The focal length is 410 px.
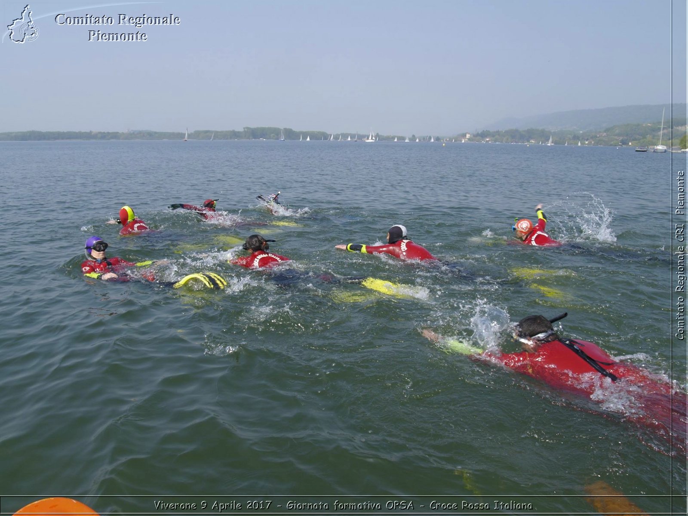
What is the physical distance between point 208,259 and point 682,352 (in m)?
11.7

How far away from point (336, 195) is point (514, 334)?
22016mm

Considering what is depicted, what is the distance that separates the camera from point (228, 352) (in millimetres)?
7789

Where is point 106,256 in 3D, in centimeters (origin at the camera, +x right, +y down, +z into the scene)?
(-780, -4, 1364)

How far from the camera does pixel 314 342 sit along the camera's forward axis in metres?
8.12

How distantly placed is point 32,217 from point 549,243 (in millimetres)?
22741

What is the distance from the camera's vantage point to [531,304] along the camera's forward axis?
32.4ft

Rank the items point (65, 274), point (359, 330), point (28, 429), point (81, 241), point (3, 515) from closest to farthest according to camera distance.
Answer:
point (3, 515), point (28, 429), point (359, 330), point (65, 274), point (81, 241)

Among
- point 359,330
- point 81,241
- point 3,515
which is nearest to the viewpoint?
point 3,515

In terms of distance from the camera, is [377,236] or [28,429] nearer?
[28,429]

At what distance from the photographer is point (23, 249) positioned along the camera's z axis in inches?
570

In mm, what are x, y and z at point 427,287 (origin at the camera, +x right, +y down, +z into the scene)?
(2189, 760, 10852)

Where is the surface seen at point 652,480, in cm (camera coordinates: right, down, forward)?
(365, 263, 490)

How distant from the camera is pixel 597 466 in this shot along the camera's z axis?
16.8 ft

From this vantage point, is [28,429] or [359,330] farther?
[359,330]

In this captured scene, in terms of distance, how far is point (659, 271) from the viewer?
40.8 ft

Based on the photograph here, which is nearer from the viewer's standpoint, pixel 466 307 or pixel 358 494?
pixel 358 494

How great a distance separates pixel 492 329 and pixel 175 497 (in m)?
6.38

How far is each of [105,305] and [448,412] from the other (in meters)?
8.35

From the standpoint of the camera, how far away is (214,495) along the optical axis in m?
4.74

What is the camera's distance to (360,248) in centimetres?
1224

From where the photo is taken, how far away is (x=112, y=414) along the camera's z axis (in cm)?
612

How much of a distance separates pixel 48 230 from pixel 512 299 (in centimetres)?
1796
